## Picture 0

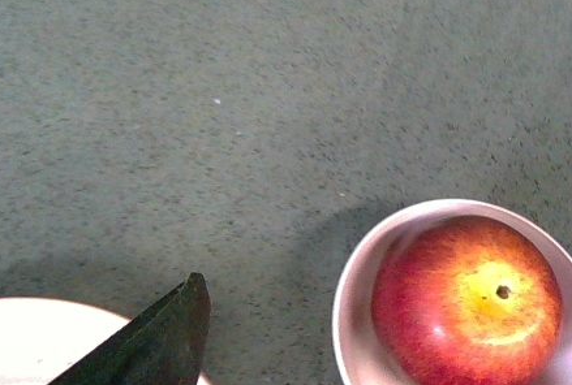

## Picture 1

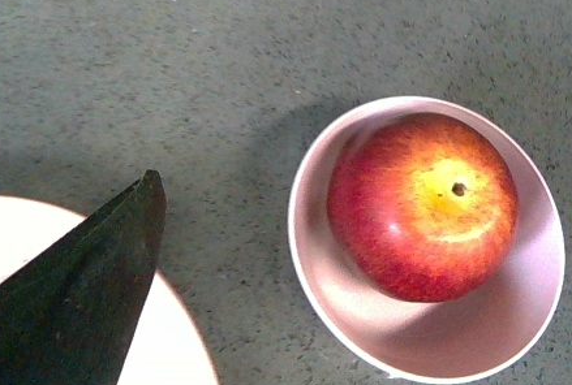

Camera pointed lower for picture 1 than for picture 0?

yes

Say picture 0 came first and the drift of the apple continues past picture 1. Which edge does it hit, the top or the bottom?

the top

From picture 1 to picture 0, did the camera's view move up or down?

up

